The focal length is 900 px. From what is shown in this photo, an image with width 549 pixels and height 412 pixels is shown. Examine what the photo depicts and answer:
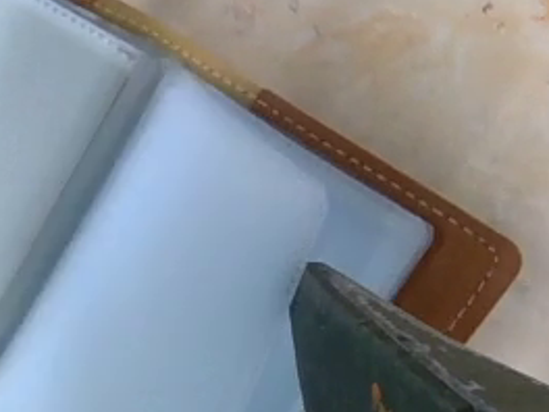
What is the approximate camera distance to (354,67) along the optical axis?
270mm

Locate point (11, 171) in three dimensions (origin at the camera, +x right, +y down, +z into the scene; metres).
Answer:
(-0.054, -0.007, 0.180)

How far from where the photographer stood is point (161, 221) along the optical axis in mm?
174

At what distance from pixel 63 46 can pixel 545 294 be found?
0.473ft

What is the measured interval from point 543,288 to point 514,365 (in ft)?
0.070

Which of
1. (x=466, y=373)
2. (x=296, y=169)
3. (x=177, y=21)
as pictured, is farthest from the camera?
(x=177, y=21)

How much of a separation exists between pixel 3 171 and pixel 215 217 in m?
0.047

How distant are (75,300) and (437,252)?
70 millimetres

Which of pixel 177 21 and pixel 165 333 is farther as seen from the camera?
pixel 177 21

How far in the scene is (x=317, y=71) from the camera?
273 mm

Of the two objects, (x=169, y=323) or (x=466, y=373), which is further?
(x=169, y=323)

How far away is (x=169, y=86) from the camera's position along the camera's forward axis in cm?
17.6

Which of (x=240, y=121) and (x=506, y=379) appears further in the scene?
(x=240, y=121)

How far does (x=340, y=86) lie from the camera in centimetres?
27.1

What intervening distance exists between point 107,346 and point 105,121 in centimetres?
4.5

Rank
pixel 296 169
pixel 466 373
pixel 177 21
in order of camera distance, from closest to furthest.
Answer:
pixel 466 373 < pixel 296 169 < pixel 177 21

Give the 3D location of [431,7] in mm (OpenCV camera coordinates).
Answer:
(42, -56, 264)

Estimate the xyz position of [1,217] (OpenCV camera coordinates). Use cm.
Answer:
(-5.7, 0.3, 18.2)

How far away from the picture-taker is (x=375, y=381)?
11.3 cm

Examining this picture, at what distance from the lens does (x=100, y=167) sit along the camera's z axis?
180 millimetres

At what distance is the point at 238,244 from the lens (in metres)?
0.170

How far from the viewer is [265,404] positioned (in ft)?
0.564

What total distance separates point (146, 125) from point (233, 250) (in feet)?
0.100
